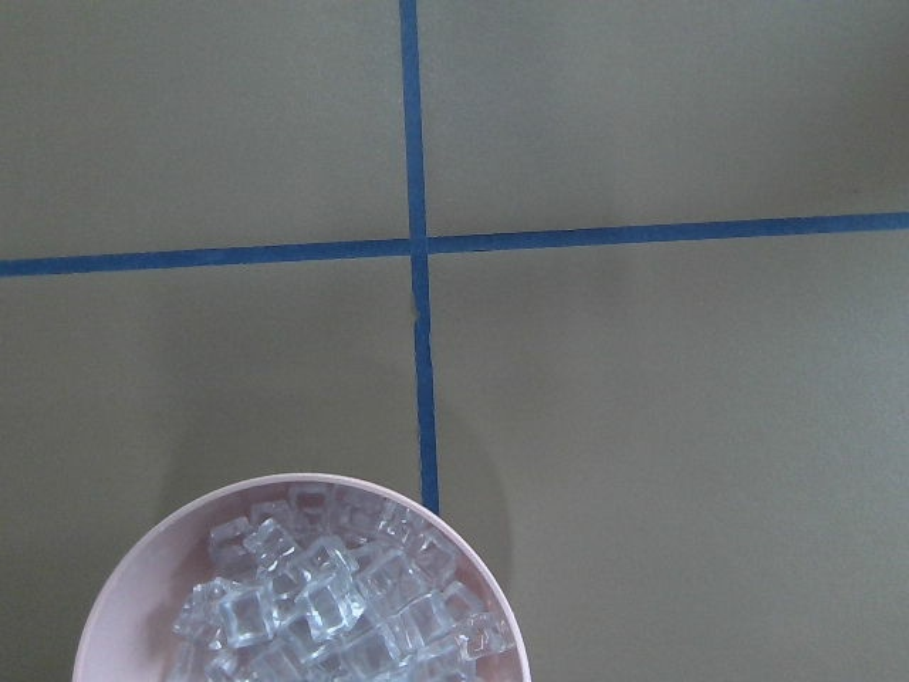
**Question:** If you pull the ice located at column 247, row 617 toward the centre of the photo, on which side of it are you, left or right?
**Answer:** right

**Question:** Taking x to grow rightward, would the offset dx = x_centre - x_object for the ice be negative or positive?
**Answer:** positive

